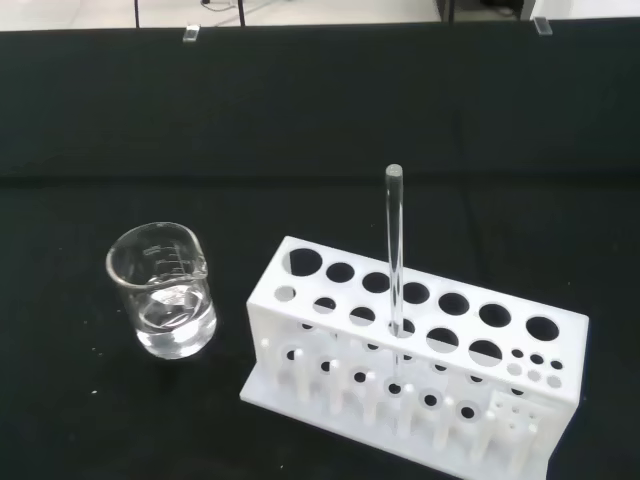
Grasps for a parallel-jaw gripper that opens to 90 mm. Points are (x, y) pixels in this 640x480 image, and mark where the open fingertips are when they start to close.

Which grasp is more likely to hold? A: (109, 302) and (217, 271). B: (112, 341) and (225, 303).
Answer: A

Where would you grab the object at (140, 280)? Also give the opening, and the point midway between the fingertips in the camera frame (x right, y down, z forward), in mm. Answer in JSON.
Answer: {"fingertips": [[102, 296], [216, 259]], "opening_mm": 89, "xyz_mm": [-126, 28, 477]}

